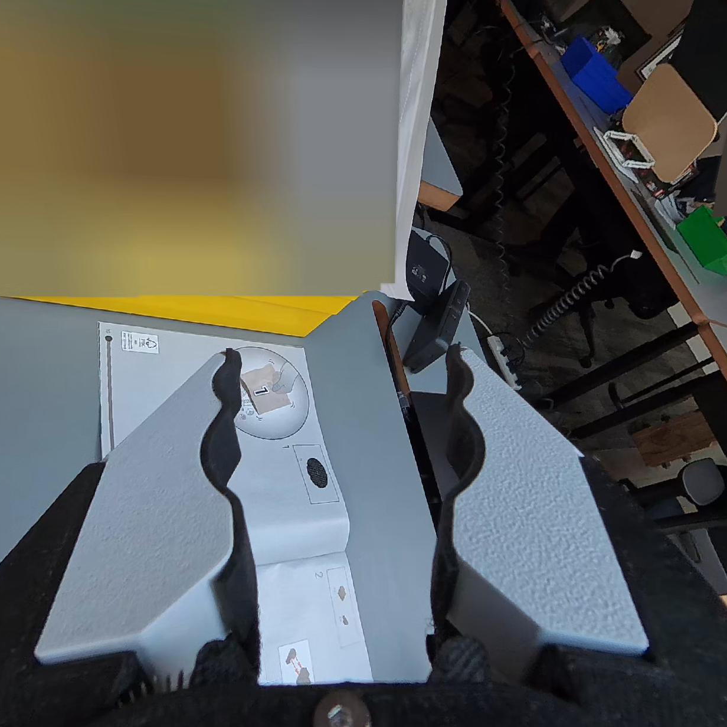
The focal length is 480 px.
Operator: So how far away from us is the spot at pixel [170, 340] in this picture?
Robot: 14.9in
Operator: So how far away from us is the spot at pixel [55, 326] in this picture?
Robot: 13.0in
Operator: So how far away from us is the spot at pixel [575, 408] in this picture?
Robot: 91.6in
